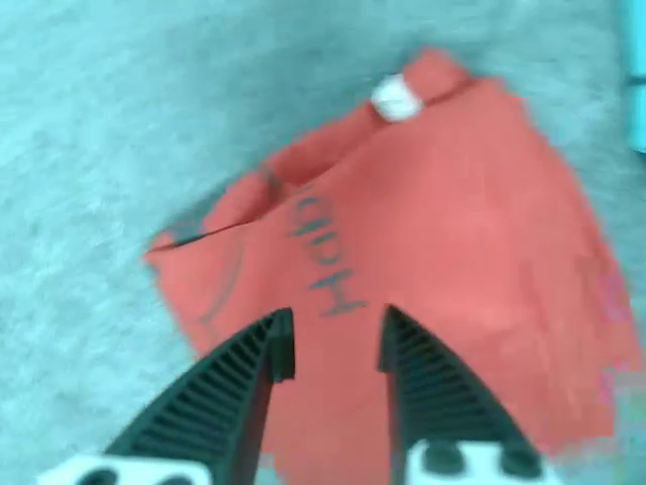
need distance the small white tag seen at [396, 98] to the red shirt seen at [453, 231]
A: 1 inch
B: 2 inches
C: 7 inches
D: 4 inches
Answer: B
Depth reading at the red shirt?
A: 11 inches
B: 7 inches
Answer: B
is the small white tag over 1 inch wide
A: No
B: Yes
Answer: A
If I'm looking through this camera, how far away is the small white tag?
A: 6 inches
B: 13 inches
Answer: A
